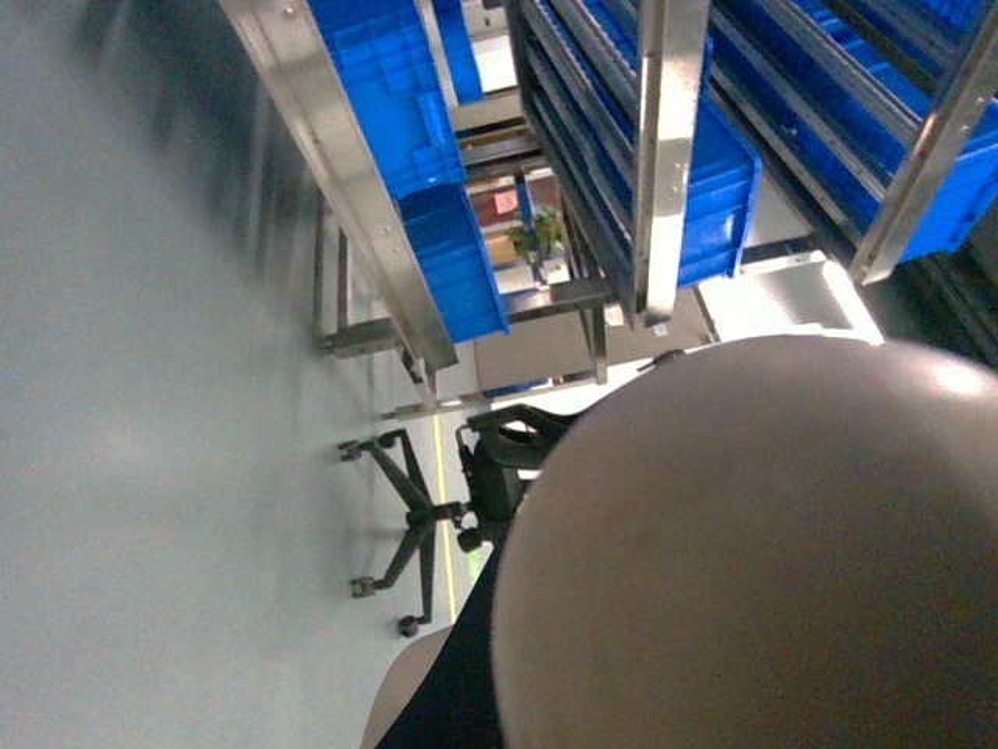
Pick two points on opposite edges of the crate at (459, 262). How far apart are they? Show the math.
True size ≈ 14.7 cm
Edge pixels: (424, 275), (487, 252)
Apparent size = √((487 - 424)² + (275 - 252)²) = 67 px
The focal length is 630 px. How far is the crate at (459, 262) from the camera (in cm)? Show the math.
Distance from the camera = focal length × true size / apparent size = 630 × 14.7 / 67 = 138.2 cm
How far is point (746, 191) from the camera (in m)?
1.28
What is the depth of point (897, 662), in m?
0.07
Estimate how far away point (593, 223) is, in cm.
171.2
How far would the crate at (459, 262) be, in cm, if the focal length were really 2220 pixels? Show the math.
Distance from the camera = focal length × true size / apparent size = 2220 × 14.7 / 67 = 487.1 cm
